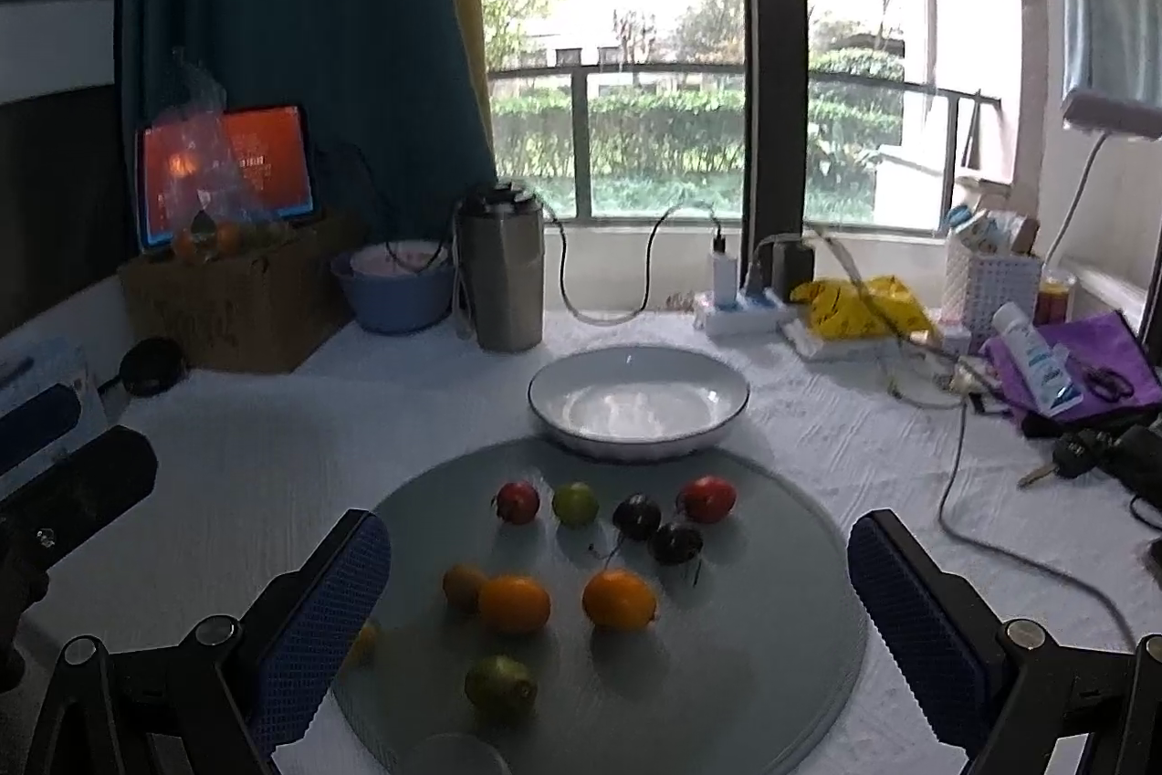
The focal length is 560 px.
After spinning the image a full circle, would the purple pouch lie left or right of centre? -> right
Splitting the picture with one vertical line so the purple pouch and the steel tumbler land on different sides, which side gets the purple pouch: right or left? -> right
